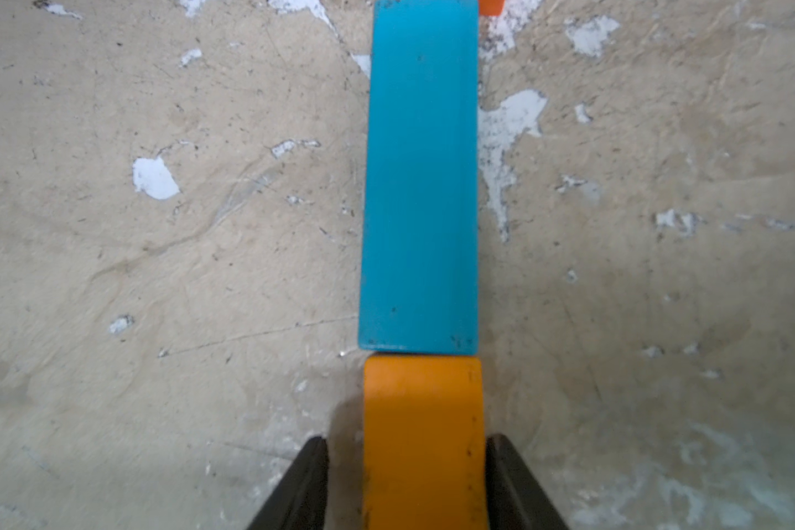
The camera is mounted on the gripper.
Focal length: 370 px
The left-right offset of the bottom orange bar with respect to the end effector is 4 millimetres to the right.
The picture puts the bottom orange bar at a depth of 86 millimetres.
